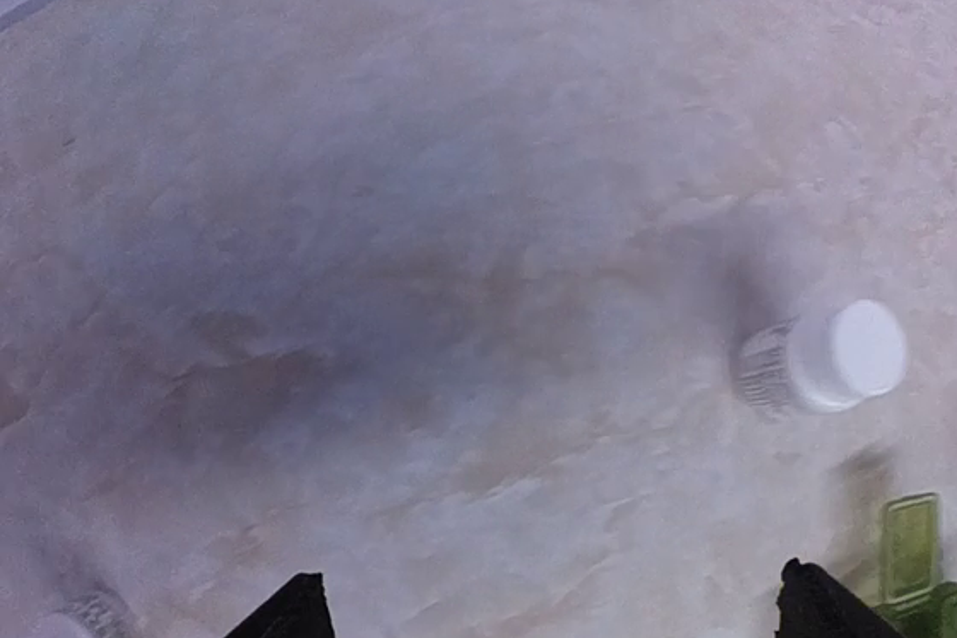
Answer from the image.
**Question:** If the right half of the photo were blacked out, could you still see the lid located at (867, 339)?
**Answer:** no

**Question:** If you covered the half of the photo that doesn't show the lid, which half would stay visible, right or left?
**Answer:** right

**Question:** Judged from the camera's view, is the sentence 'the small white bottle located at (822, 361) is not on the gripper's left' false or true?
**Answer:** true

